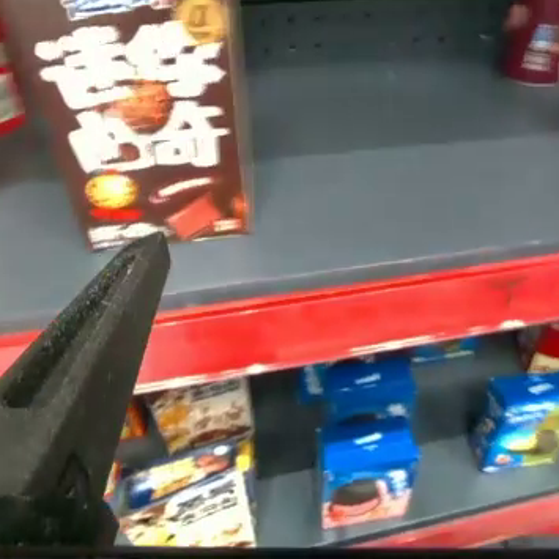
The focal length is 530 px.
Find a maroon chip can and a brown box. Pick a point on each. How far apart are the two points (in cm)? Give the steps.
Maroon chip can: at (550, 18), depth ≈ 43.0 cm
Brown box: at (126, 57), depth ≈ 22.3 cm
Offset in the image plane ≈ 29.3 cm
Depth offset = 43.0 - 22.3 = 20.7 cm
Distance = √(offset in the image plane² + depth offset²) = √(29.3² + 20.7²) = 35.9 cm
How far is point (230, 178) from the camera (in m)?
0.275
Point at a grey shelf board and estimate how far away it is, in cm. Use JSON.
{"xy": [433, 167], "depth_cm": 36.7}
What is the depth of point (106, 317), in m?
0.094
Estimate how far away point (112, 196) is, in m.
0.266
